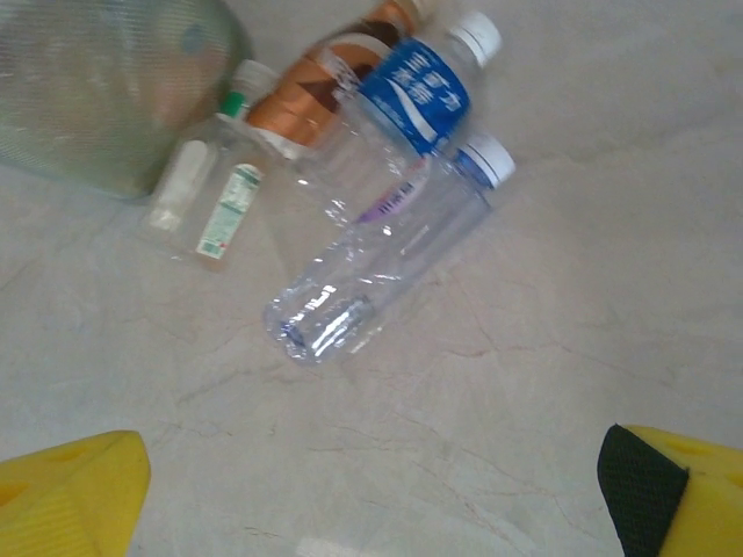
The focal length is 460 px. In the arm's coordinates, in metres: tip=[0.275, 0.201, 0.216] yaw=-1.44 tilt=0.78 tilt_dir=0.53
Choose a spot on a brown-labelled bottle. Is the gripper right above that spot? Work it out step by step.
Brown-labelled bottle: at (293, 118)
Where the gripper would land: (493, 412)
Gap right in the picture ≈ -0.108 m
Gap up in the picture ≈ 0.191 m
Picture right, in the arm's axes = (cos(yaw), sin(yaw)) = (cos(-1.44), sin(-1.44)) = (0.130, -0.991)
Picture up, in the arm's axes = (-sin(yaw), cos(yaw)) = (0.991, 0.130)
Move = gap right × picture right + gap up × picture up = -0.108 × (0.130, -0.991) + 0.191 × (0.991, 0.130) = (0.175, 0.132) m
Goal = tip + move = (0.275, 0.201) + (0.175, 0.132) = (0.450, 0.333) m
Distance to move = √(0.175² + 0.132²) = 0.219 m
Lined up (within 0.02 m)? 0.219 ≥ 0.02, so no
